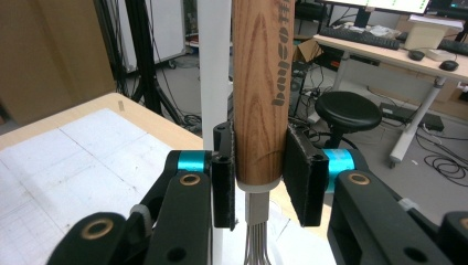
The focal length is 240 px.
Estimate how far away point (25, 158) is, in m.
0.516
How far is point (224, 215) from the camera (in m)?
0.084
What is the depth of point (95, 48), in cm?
178.0
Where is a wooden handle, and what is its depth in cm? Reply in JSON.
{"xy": [264, 17], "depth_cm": 8.3}
